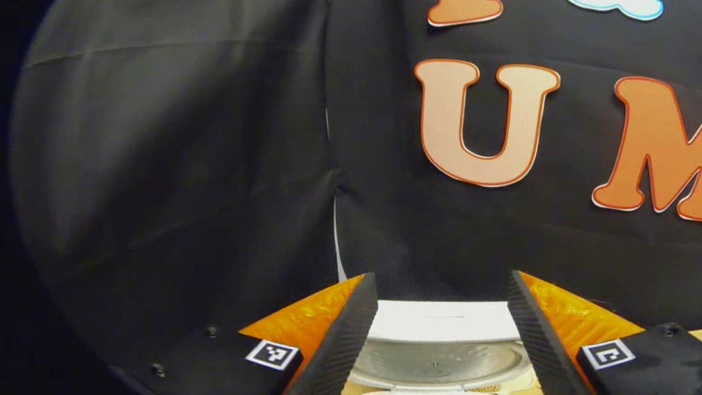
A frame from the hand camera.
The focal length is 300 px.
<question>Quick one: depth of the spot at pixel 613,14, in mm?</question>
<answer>Roughly 268 mm</answer>
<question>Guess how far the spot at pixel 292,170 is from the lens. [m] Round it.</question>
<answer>Roughly 0.80 m</answer>
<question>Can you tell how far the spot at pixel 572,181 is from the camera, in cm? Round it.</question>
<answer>Roughly 45 cm</answer>
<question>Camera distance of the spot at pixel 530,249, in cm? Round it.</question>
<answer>Roughly 57 cm</answer>
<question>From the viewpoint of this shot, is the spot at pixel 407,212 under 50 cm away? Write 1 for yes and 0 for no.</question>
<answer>0</answer>
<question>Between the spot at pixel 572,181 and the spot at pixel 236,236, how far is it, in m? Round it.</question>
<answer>Roughly 0.78 m</answer>
